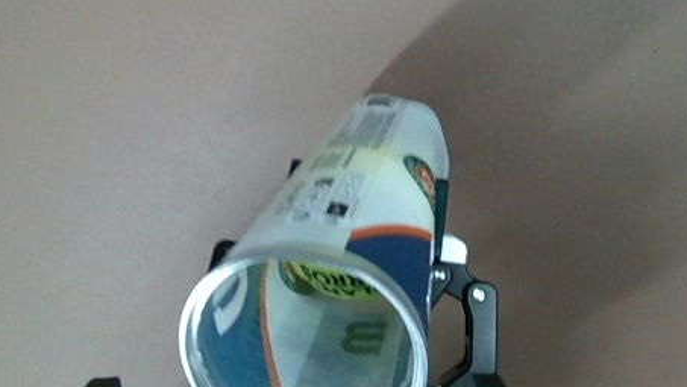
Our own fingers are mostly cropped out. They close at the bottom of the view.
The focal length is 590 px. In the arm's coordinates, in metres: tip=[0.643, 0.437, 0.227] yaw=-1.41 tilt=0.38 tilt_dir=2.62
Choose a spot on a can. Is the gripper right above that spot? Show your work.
Can: at (304, 331)
Where the gripper would land: (341, 274)
Gap right in the picture ≈ -0.011 m
Gap up in the picture ≈ -0.017 m
Picture right, in the arm's axes = (cos(yaw), sin(yaw)) = (cos(-1.41), sin(-1.41)) = (0.160, -0.987)
Picture up, in the arm's axes = (-sin(yaw), cos(yaw)) = (0.987, 0.160)
Move = gap right * picture right + gap up * picture up = -0.011 * (0.160, -0.987) + (-0.017) * (0.987, 0.160) = (-0.019, 0.008) m
Target = tip + move = (0.643, 0.437) + (-0.019, 0.008) = (0.624, 0.445) m
Length of the move = sqrt((-0.019)^2 + 0.008^2) = 0.021 m
Lined up (within 0.02 m)? 0.021 >= 0.02, so no
